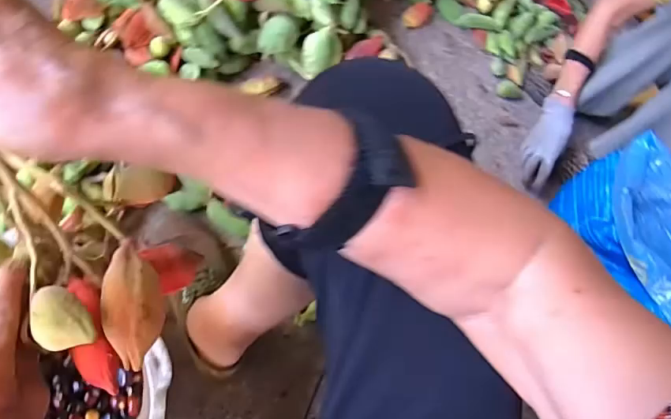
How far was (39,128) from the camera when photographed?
6.11 inches

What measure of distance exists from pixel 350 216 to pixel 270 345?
542 mm

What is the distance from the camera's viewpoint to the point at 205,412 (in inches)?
25.91

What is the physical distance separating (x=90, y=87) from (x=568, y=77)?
94.5cm

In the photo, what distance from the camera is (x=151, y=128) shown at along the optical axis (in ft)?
0.563

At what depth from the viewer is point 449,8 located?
98.8 centimetres

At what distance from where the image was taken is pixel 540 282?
8.98 inches

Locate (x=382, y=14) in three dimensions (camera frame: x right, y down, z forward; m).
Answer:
(0.110, -0.397, 0.940)

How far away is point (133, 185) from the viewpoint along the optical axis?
0.258m

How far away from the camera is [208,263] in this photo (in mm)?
656

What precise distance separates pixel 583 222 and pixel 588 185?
72 millimetres

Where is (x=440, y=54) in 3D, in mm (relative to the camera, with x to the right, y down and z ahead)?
(227, -321, 959)

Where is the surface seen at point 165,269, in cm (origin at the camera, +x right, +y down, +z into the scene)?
(-10.7, 3.8, 29.3)

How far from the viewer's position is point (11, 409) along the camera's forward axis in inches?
7.69

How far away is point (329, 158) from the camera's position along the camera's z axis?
0.203 m
